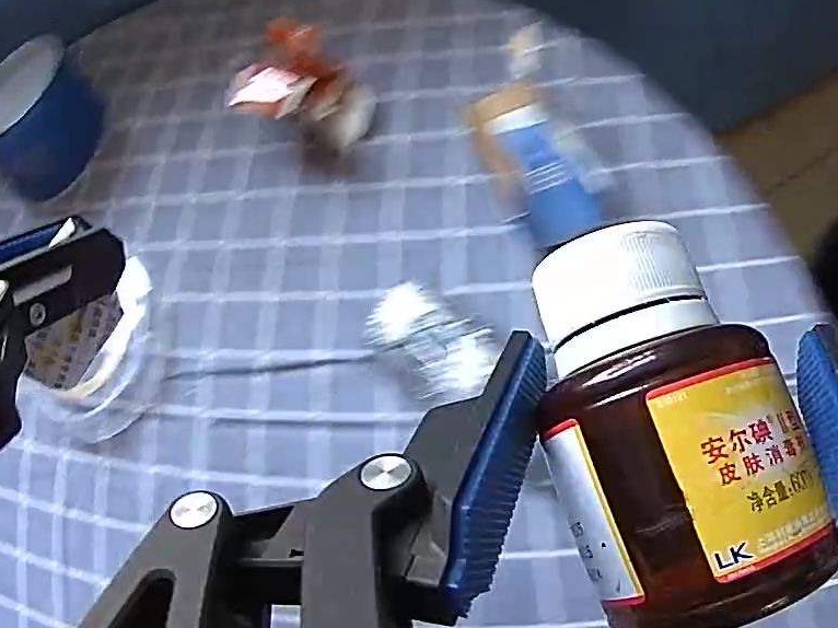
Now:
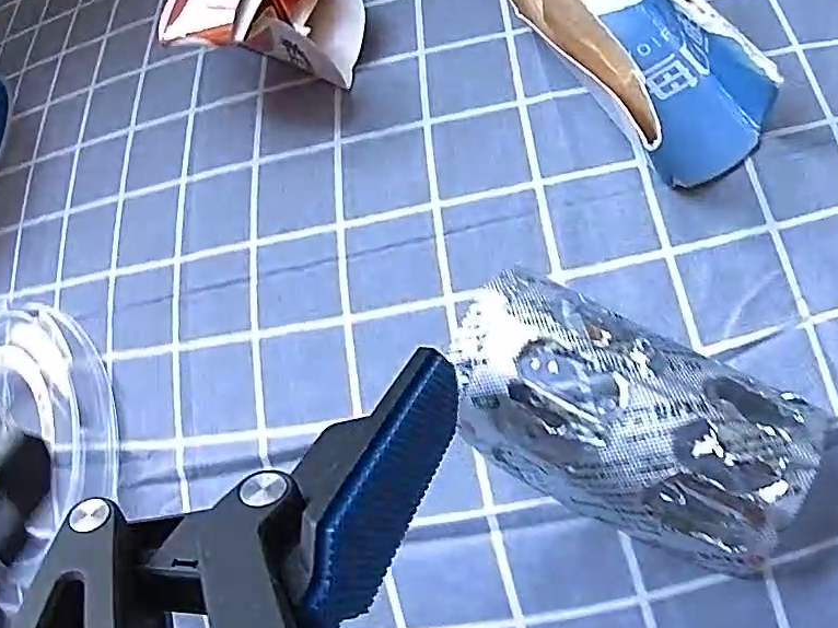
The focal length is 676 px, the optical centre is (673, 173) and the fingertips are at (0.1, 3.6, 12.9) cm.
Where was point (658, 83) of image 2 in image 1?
[540, 179]
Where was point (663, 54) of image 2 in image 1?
[548, 160]
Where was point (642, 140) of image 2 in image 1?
[522, 215]
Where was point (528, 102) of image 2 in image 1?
[465, 179]
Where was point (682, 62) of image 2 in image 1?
[560, 167]
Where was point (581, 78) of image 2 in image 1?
[497, 168]
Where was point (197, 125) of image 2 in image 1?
[246, 160]
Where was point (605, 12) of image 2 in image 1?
[513, 128]
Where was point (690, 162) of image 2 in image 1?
[549, 232]
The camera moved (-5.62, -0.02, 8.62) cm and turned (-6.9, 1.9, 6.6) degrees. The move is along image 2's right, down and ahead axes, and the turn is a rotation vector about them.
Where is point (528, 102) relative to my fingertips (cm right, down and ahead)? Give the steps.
Match in image 1: (465, 179)
Lens distortion: too large to triangulate
Depth by eye: about 17.5 cm
Right of the camera = (x - centre x) * depth / focal length = (528 - 673) * 17.5 / 676 = -3.8 cm
Down from the camera = (y - centre y) * depth / focal length = (102 - 173) * 17.5 / 676 = -1.8 cm
Offset = (right, down, depth) - fingertips = (-3.8, -1.8, 17.5) - (0.1, 3.6, 12.9) = (-3.9, -5.4, 4.6) cm
Between the fingers? no
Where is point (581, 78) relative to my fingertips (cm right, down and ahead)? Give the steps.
Match in image 1: (497, 168)
Lens distortion: small
Without the rotation = (497, 168) rotated by (6.9, -1.9, -6.6) degrees = (468, 108)
Shift in x = 468 - 581 = -113 px
Pixels from centre = 468 - 673 = -205 px
Depth = (focal length * move right - pixels from centre * move ahead) / shift = (676 * (-5.62) - (-205) * 8.62) / (-113) = (-3799.12 - (-1767.1)) / (-113) = -2032.02 / (-113) = 18.0 cm
Right of the camera = (x - centre x) * depth / focal length = (581 - 673) * 18.0 / 676 = -2.4 cm
Down from the camera = (y - centre y) * depth / focal length = (78 - 173) * 18.0 / 676 = -2.5 cm
Offset = (right, down, depth) - fingertips = (-2.4, -2.5, 18.0) - (0.1, 3.6, 12.9) = (-2.5, -6.1, 5.1) cm
Between the fingers? no
